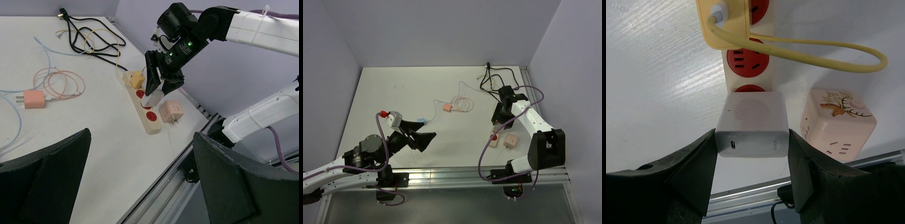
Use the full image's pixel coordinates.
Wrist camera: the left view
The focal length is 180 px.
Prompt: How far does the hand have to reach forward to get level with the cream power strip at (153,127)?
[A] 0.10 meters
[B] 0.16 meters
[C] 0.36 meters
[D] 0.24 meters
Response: D

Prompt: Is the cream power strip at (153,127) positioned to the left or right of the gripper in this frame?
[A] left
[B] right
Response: B

